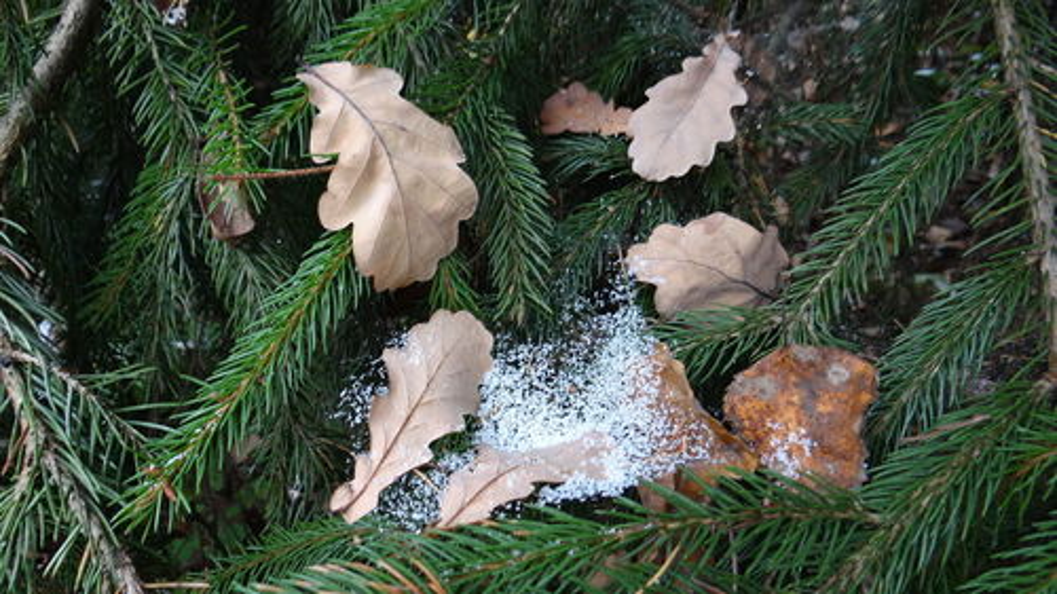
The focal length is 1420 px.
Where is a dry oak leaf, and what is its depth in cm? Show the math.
Pixel: (387, 174)
Opposite edges: (341, 62), (430, 277)
Span in pixels = √((430 - 341)² + (277 - 62)²) = 233 px
Actual span ≈ 9.0 cm
Distance from the camera = focal length · actual span / span in pixels = 1420 · 9.0 / 233 = 54.8 cm
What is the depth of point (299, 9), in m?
0.624
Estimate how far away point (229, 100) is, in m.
0.578
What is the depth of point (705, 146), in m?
0.604
